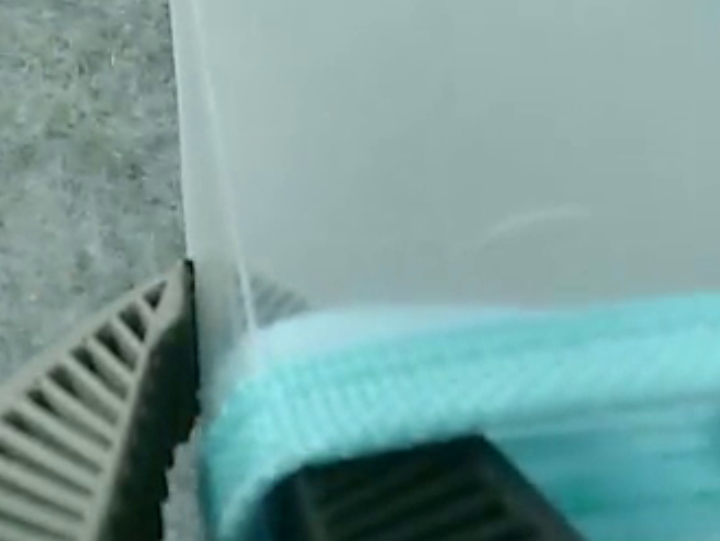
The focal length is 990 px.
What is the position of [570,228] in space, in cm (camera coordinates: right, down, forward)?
(3.9, -0.8, 18.4)

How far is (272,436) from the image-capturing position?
97 mm

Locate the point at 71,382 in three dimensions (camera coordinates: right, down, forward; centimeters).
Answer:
(-3.1, 1.2, 10.6)

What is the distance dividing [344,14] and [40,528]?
13.6cm

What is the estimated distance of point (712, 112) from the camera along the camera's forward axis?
202 millimetres

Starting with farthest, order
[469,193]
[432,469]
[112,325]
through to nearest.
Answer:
[469,193] → [112,325] → [432,469]

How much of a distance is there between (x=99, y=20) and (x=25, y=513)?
137 mm

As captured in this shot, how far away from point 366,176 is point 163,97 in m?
0.05

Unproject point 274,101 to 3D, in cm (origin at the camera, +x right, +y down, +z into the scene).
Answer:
(-1.6, -3.2, 18.4)

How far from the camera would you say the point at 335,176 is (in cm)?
17.9

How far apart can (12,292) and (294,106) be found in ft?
0.21

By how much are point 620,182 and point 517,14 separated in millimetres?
43

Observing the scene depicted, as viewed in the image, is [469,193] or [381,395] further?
[469,193]

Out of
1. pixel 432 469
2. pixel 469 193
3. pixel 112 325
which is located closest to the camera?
pixel 432 469

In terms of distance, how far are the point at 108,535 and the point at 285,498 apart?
0.02 meters

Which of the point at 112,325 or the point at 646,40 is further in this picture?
the point at 646,40

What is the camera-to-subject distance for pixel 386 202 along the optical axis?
178 millimetres

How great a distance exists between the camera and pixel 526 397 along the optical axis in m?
0.10

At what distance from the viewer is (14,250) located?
183mm

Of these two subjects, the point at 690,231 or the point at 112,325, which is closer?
the point at 112,325

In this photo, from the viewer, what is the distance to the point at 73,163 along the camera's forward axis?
190 millimetres

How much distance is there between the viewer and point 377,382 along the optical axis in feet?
0.33

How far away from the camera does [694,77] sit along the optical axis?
20.6 centimetres
